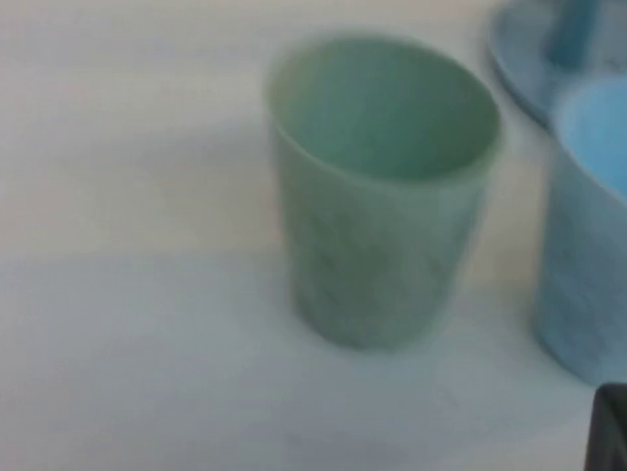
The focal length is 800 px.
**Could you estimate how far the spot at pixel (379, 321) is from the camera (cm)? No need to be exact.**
29 cm

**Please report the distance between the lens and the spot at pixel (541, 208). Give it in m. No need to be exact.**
0.38 m

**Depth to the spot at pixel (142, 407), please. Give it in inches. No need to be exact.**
12 in

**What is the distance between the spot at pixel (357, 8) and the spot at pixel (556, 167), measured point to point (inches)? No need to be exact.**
10 in

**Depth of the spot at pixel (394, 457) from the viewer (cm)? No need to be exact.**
28 cm

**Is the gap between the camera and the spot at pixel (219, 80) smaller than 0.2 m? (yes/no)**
no

